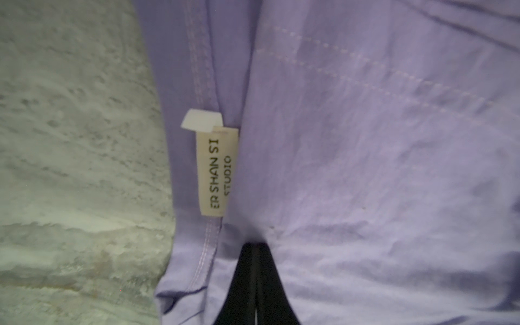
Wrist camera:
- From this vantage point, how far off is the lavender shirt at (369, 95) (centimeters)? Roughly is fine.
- Approx. 7 cm.
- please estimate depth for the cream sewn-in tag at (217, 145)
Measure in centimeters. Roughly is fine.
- Approx. 8 cm.
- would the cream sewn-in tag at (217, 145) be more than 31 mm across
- Nope.
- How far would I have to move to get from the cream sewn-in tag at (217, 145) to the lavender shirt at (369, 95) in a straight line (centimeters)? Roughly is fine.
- Approx. 6 cm.
